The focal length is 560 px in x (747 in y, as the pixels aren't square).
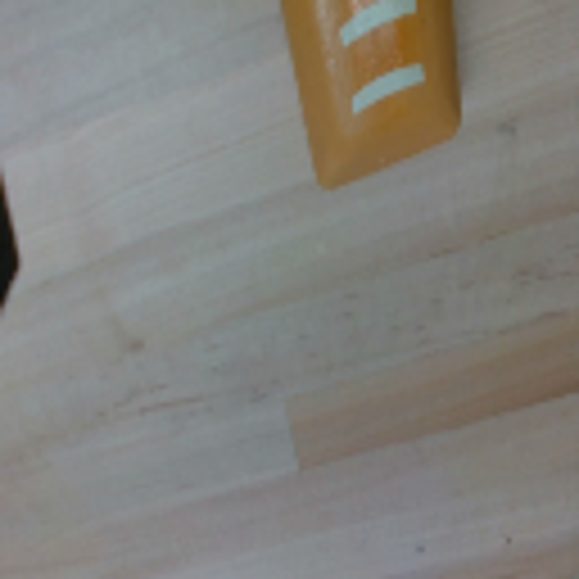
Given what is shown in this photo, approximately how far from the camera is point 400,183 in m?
0.199

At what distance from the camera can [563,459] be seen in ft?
0.851

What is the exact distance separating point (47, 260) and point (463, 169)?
6.01 inches

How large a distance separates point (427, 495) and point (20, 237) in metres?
0.195

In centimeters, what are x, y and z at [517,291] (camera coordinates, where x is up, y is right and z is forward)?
(-0.1, 8.9, 22.0)

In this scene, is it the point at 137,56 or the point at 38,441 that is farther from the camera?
the point at 38,441

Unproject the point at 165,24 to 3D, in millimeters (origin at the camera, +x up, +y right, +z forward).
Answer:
(61, -39, 174)

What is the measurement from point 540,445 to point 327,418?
9.8cm

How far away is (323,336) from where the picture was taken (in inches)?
8.92

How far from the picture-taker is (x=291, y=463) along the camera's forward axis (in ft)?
0.839

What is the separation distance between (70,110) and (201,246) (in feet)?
0.181

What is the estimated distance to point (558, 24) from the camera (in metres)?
0.178

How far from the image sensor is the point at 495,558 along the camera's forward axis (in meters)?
0.288

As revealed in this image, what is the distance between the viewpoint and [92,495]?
26.0cm

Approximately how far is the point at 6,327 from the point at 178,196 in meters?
0.082

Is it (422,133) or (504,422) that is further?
(504,422)

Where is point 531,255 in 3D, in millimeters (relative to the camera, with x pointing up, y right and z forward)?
(9, 91, 214)

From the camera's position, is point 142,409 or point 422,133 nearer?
point 422,133

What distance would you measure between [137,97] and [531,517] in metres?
0.232

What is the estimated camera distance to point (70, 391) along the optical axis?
23.4cm

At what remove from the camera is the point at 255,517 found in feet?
0.885
